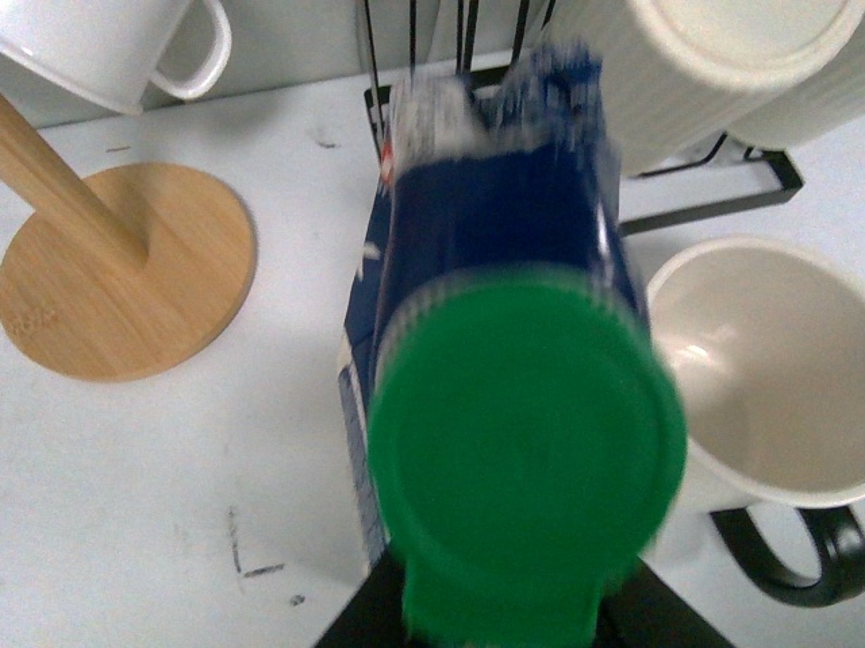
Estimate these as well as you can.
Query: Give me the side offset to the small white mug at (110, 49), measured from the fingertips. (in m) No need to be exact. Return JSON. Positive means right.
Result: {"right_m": -0.11}
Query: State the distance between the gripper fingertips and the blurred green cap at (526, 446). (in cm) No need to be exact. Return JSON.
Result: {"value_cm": 5}
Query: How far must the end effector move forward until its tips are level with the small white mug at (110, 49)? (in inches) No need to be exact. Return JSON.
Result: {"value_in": 5}
